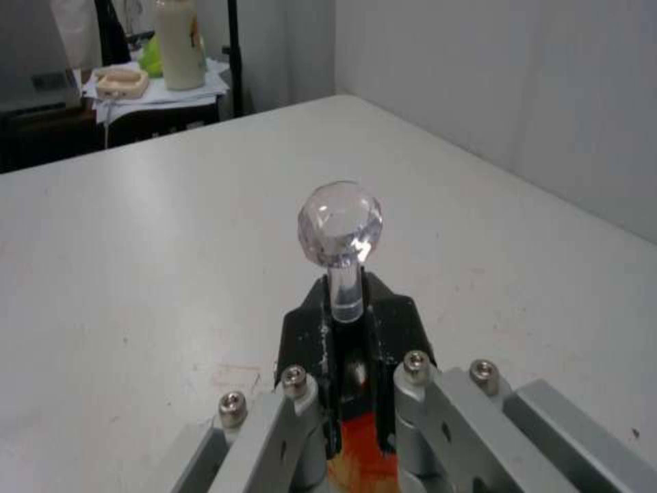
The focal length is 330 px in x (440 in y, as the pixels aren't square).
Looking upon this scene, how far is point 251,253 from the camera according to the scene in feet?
0.89

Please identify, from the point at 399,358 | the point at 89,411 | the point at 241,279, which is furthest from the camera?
the point at 241,279

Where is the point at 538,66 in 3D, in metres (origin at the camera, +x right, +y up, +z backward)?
(0.197, 0.129, -0.309)

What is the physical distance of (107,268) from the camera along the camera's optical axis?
0.25 meters

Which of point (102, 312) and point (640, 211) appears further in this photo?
point (640, 211)

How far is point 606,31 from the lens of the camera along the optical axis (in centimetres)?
26.2

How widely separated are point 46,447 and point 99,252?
13.4 centimetres

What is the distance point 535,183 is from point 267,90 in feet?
2.45

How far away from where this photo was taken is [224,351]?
0.20m

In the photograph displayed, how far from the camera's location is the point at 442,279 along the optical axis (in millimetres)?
249

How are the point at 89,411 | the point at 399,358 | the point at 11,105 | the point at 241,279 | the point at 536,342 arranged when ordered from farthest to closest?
the point at 11,105, the point at 241,279, the point at 536,342, the point at 89,411, the point at 399,358

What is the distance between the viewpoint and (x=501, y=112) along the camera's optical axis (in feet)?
1.15

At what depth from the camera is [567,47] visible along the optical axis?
0.938ft

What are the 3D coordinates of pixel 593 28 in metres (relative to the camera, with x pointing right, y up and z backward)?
(0.217, 0.136, -0.269)

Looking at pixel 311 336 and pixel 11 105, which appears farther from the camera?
pixel 11 105

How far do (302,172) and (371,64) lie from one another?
22.0cm

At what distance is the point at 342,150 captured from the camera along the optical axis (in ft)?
1.33

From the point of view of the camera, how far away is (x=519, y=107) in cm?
33.2

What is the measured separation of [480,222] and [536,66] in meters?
0.13

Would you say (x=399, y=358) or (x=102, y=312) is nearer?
(x=399, y=358)

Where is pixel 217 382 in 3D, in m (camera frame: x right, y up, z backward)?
(-0.064, -0.058, -0.191)

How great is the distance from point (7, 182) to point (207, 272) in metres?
0.30

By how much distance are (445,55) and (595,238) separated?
8.52 inches
